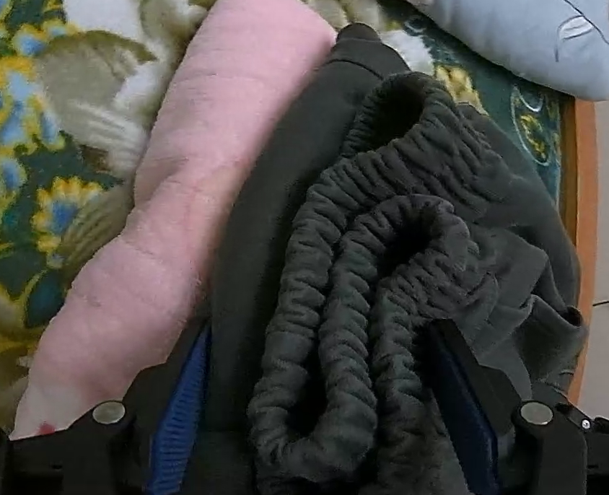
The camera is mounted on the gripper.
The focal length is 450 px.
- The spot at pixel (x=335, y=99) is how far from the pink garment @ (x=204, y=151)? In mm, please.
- I'd say 48 millimeters.
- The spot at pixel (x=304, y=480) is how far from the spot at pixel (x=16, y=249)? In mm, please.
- I'd say 134 millimeters.
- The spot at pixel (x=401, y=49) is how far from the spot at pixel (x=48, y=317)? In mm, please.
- I'd say 264 millimeters.
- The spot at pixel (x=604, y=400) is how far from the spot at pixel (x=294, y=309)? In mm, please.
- I'd say 1734 millimeters.
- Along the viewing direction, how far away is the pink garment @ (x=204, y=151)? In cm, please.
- About 14 centimeters.
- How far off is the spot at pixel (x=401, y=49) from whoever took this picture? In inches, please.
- 11 inches from the camera.
